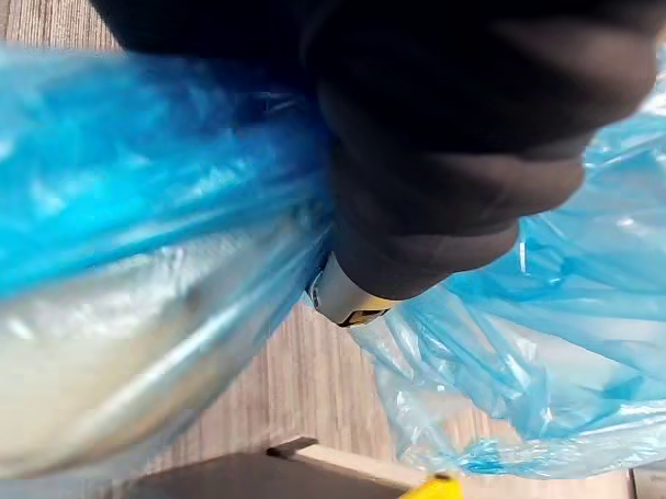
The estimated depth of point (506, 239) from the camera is 8.6 cm.
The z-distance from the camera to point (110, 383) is 10.4 cm.
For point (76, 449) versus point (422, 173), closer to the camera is point (422, 173).
